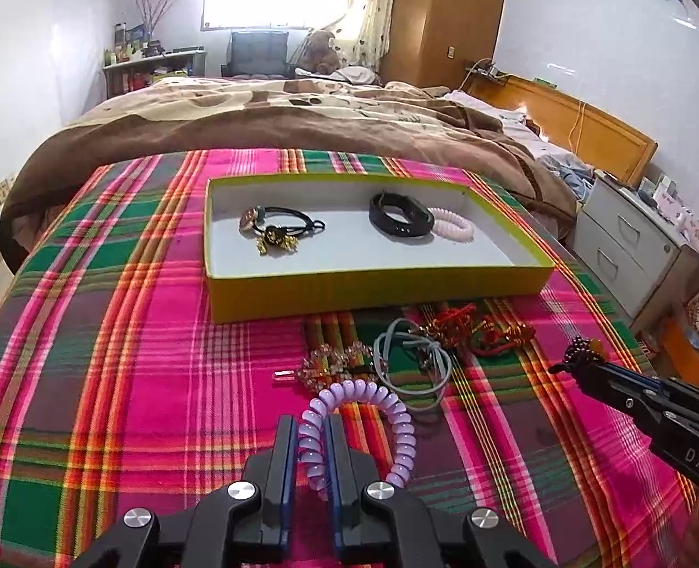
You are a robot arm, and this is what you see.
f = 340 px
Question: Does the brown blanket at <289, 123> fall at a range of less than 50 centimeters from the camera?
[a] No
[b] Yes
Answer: [a]

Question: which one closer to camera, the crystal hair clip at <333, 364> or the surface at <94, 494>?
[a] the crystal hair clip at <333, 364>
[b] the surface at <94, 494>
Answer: [b]

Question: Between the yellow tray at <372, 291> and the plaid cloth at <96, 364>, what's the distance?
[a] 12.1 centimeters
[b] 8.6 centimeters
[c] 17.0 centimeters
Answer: [c]

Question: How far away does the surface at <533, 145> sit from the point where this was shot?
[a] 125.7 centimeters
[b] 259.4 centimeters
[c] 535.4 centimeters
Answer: [a]

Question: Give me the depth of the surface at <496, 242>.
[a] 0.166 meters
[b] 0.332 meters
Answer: [b]

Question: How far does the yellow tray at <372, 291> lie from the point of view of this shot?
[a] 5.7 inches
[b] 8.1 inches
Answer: [b]

